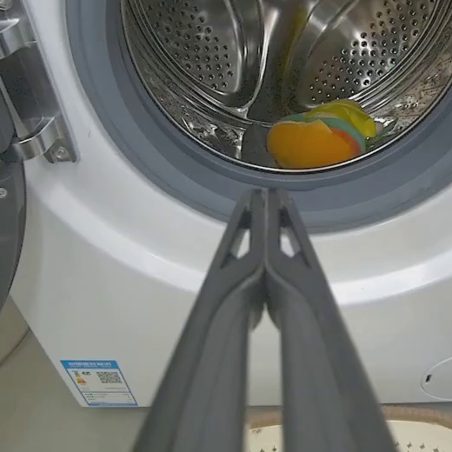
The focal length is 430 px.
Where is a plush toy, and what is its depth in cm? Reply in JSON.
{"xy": [317, 138], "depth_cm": 58.1}
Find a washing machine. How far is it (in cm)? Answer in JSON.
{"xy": [23, 47], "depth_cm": 30.1}
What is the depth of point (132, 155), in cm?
35.5
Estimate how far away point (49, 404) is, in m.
0.60
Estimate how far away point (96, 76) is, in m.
0.32
